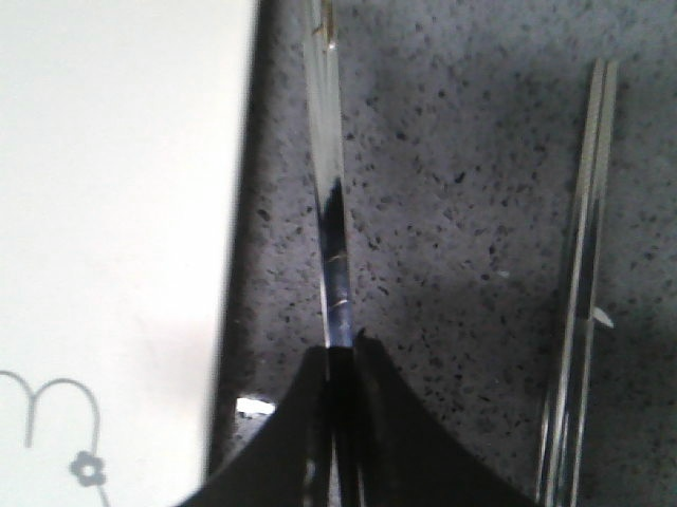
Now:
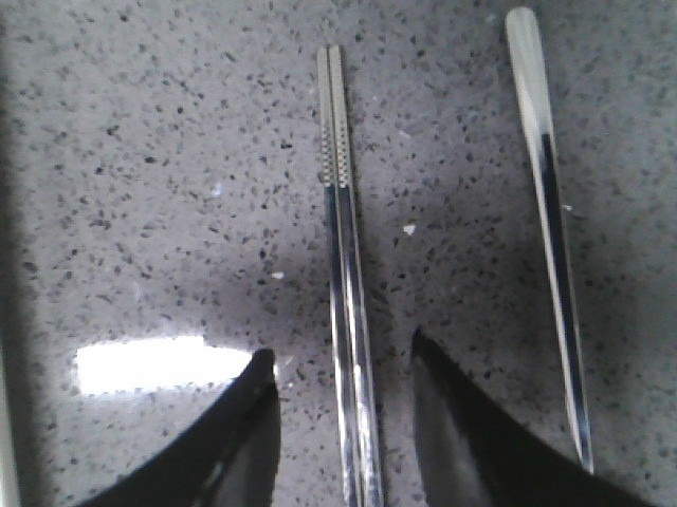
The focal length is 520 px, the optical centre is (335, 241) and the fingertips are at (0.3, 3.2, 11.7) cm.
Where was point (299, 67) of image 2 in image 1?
[570, 74]
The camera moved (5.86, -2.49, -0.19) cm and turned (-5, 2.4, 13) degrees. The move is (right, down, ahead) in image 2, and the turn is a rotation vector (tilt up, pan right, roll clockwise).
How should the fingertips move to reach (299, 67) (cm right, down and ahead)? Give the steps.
In image 1: (570, 74)
Lens distortion: small
Corrected for the turn = (570, 74) rotated by (5, -2.4, -13) degrees = (503, -22)
Shift in x = 503 - 299 = 204 px
Pixels from centre = 503 - 335 = 168 px
Depth = (focal length * move right - pixels from centre * move ahead) / shift = (520 * 5.86 - 168 * (-0.19)) / 204 = (3047.2 - (-31.92)) / 204 = 3079.12 / 204 = 15.1 cm
Right of the camera = (x - centre x) * depth / focal length = (299 - 335) * 15.1 / 520 = -1.0 cm
Down from the camera = (y - centre y) * depth / focal length = (67 - 241) * 15.1 / 520 = -5.1 cm
Offset = (right, down, depth) - fingertips = (-1.0, -5.1, 15.1) - (0.3, 3.2, 11.7) = (-1.3, -8.3, 3.4) cm
Between the fingers? no
